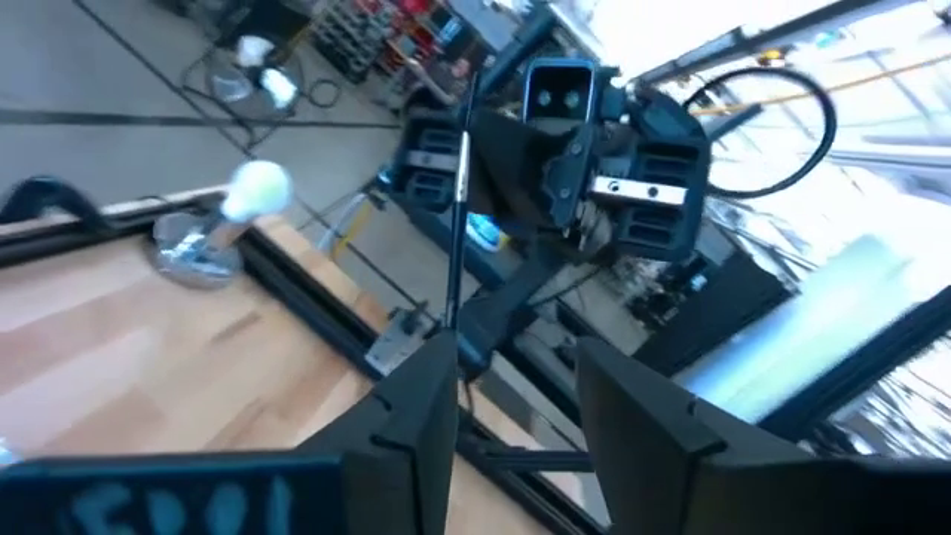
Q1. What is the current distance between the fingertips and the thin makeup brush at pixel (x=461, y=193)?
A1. 15.6 cm.

